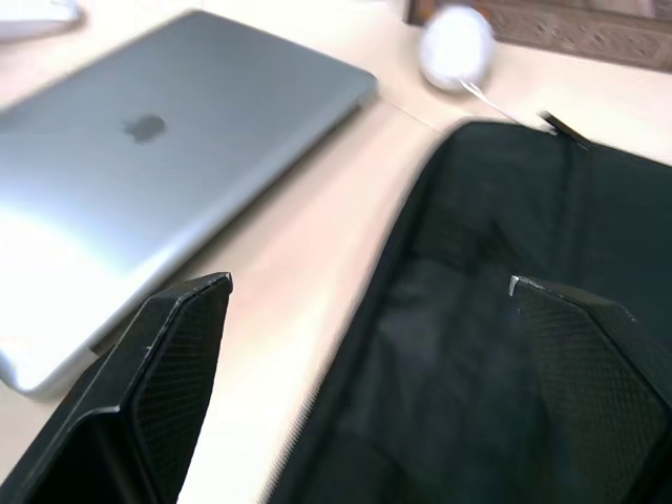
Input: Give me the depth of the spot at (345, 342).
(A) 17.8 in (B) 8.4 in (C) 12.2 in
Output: (B) 8.4 in
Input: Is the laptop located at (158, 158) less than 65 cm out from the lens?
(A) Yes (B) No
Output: (A) Yes
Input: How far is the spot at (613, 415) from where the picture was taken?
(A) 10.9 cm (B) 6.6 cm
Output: (B) 6.6 cm
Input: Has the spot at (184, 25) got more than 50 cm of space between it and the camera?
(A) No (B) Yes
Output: (A) No
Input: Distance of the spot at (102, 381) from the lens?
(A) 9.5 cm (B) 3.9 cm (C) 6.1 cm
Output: (C) 6.1 cm
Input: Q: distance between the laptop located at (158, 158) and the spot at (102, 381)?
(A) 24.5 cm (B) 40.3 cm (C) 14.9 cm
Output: (A) 24.5 cm
